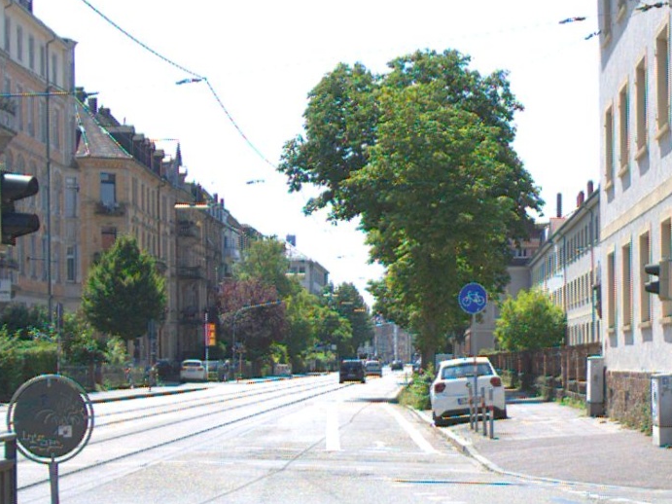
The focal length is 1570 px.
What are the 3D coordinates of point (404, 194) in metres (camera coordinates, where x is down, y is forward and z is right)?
(-1.88, 53.44, 2.31)

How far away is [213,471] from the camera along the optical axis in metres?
21.5

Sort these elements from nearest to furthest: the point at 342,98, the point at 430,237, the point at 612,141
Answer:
the point at 612,141 < the point at 430,237 < the point at 342,98

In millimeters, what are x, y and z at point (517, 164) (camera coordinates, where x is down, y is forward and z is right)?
(-3442, 65336, 7553)

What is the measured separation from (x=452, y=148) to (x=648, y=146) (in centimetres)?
2513

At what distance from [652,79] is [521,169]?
39971mm

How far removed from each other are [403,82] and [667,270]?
40534 millimetres

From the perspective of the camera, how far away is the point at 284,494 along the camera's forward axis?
703 inches

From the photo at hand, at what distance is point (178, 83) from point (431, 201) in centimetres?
2801

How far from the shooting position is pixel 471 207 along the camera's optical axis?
5222 centimetres

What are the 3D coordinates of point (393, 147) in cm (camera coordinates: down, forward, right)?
(-335, 5359, 196)

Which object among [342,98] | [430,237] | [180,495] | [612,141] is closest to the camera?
[180,495]

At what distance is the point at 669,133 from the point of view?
83.4 ft

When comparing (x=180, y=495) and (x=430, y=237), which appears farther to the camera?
(x=430, y=237)

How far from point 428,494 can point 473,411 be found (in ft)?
51.1

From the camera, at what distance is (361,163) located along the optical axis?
61.7 m

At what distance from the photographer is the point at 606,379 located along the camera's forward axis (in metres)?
34.7

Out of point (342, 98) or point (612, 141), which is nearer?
point (612, 141)

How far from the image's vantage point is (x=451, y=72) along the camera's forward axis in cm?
6517

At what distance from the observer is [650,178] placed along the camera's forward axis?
1103 inches

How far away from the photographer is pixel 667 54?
83.3ft

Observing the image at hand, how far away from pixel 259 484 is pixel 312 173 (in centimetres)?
4250
